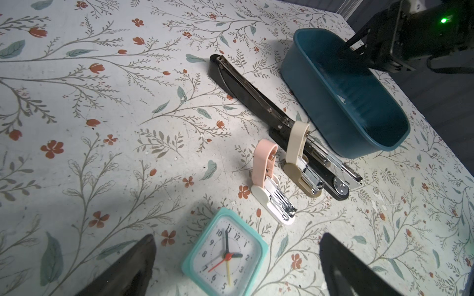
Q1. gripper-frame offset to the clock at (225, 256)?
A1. Left 0.9 cm; down 6.1 cm; forward 3.2 cm

